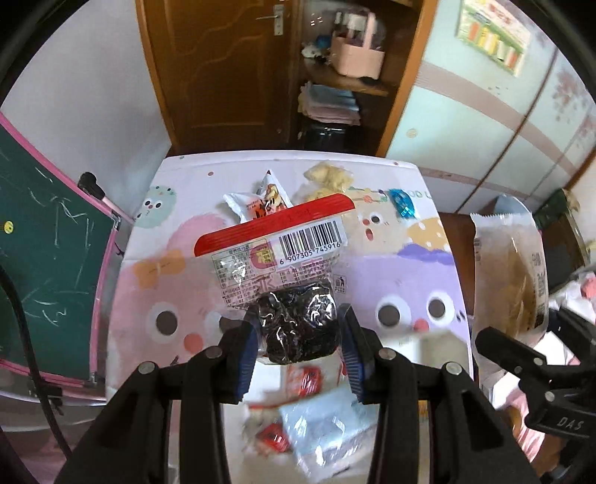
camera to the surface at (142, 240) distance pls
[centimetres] 37.8cm
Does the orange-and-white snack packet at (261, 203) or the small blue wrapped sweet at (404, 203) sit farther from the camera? the small blue wrapped sweet
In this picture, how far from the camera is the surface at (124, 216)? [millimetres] 564mm
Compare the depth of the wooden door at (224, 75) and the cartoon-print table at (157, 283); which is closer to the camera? the cartoon-print table
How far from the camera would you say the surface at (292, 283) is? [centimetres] 11.6cm
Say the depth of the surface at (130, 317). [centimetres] 31.0cm
